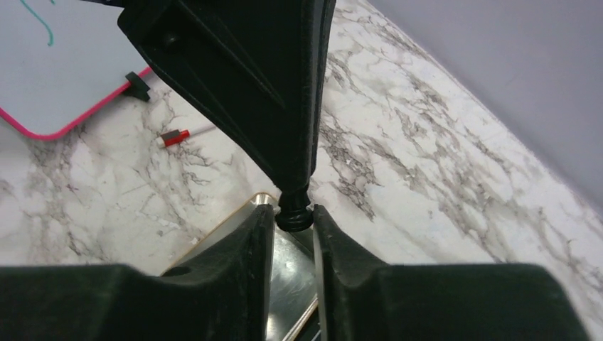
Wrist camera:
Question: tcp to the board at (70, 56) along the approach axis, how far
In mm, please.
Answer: 257 millimeters

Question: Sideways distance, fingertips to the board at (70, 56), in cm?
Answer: Left by 27.1 centimeters

